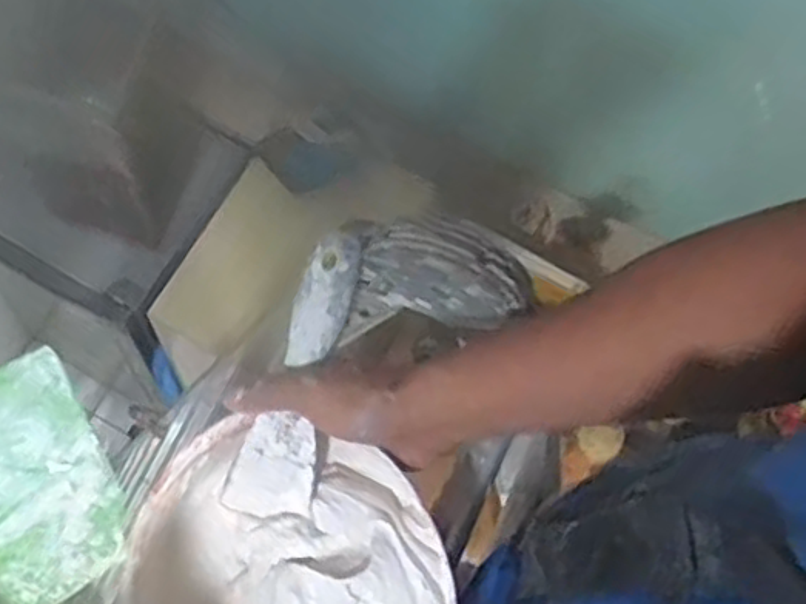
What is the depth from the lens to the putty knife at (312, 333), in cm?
55.1
